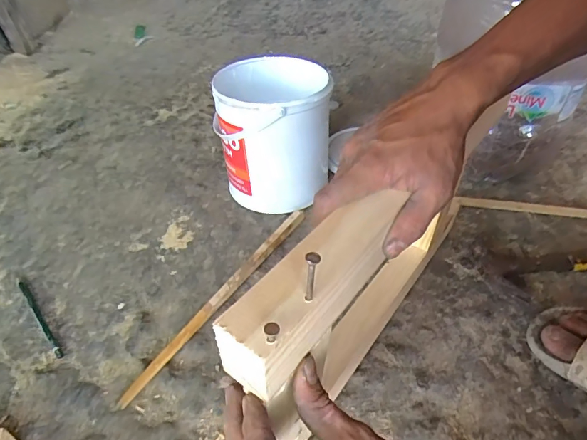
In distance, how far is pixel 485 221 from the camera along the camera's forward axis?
0.65 m

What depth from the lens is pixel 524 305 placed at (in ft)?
1.70

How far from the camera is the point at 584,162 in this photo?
0.78m

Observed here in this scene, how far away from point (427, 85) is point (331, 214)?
0.13m

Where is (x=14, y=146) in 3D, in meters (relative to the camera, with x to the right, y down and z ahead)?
(-0.545, -0.145, 0.848)

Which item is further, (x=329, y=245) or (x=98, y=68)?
(x=98, y=68)

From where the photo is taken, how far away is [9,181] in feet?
2.52

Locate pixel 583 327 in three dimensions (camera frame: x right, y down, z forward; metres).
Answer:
(0.340, 0.126, 0.464)

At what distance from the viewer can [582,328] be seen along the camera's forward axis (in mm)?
462

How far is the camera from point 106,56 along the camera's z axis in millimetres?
1162

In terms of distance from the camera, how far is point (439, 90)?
11.65 inches

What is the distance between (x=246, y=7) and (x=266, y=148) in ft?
3.65

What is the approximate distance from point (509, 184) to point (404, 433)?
48.2 cm

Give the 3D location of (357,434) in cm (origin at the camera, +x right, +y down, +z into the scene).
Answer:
(3.8, 12.6, 24.1)

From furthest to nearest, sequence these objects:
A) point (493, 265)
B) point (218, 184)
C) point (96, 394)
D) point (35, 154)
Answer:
point (35, 154) → point (218, 184) → point (493, 265) → point (96, 394)

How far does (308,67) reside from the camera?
0.71m

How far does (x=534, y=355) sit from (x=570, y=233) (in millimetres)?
255

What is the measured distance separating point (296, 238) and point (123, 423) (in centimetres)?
32.9

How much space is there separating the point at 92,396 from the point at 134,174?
415 mm

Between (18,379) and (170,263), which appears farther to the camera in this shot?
(170,263)

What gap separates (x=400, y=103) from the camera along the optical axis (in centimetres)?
30.9

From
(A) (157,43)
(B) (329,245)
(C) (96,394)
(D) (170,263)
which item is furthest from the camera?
(A) (157,43)

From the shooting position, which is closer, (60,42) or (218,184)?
(218,184)
